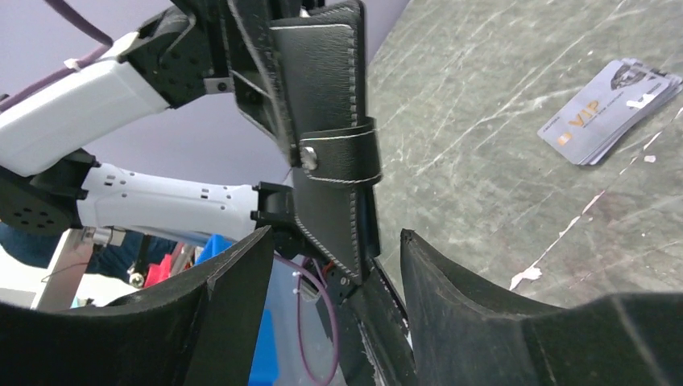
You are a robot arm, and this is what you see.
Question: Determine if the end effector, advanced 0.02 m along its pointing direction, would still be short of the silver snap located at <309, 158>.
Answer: Yes.

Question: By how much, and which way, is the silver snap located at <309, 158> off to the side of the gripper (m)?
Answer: left by 0.012

